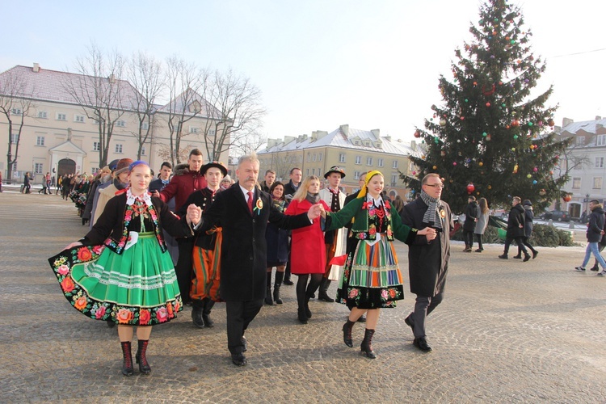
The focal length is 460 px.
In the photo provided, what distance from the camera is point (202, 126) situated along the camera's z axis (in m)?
66.1

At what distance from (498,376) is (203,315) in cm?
330

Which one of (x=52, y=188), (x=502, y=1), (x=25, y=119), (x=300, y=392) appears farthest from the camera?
(x=25, y=119)

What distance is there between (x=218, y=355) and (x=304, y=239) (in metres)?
2.06

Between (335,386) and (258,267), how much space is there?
50.0 inches

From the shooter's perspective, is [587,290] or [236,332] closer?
[236,332]

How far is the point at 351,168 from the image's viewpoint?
7469cm

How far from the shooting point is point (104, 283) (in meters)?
3.86

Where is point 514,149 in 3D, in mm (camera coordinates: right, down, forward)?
(8532, -2137, 18719)

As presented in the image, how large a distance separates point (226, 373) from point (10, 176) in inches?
2485

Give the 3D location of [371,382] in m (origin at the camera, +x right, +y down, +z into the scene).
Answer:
(0.60, 1.60, 4.10)

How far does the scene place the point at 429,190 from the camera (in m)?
5.20

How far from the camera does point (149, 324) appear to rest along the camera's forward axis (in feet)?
12.6

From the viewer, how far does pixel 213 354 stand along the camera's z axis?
460 cm

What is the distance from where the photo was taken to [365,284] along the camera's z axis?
4.80 metres

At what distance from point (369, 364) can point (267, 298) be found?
259cm

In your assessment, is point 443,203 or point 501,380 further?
point 443,203

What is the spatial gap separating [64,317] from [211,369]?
2492 millimetres

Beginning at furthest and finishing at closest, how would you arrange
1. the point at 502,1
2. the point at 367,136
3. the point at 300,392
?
the point at 367,136 > the point at 502,1 > the point at 300,392

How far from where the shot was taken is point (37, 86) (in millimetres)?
61969

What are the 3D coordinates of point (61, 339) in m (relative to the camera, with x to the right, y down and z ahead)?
(-2.50, 1.42, 4.78)

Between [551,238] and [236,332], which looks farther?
[551,238]

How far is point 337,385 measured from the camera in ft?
13.1
